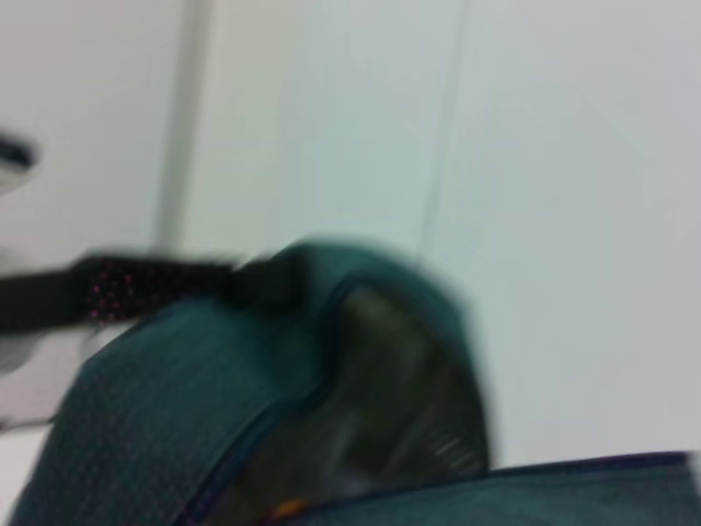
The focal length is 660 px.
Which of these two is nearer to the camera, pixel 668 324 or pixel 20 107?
pixel 668 324

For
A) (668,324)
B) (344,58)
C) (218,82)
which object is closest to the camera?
(668,324)

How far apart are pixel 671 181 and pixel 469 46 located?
0.252 meters

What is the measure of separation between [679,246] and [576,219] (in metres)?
0.085

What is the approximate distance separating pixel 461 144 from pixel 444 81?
0.237 feet

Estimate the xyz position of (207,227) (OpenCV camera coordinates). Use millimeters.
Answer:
(-255, -65, 1126)

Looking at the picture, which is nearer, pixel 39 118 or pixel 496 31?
pixel 496 31

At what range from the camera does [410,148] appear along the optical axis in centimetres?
69.3

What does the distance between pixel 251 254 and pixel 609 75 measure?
0.606 metres

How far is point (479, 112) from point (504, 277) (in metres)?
0.157

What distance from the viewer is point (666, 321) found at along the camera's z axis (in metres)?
0.456

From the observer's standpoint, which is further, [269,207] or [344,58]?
[269,207]

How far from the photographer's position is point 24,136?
1174mm

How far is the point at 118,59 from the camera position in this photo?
120.2 cm

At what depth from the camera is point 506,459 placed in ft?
1.847

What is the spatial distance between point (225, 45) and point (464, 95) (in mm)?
622

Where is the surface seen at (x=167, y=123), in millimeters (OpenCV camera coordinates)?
(-358, -267, 1250)

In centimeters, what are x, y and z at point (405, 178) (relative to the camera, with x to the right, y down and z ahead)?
(5.0, -9.2, 69.7)

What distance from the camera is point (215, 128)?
3.709 feet

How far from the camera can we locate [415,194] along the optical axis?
2.236 feet

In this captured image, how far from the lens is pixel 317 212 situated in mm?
839

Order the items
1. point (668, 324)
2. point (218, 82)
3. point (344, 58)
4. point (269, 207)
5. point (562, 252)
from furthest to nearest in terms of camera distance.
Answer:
1. point (218, 82)
2. point (269, 207)
3. point (344, 58)
4. point (562, 252)
5. point (668, 324)

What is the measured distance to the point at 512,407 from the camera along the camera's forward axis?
1.839 feet
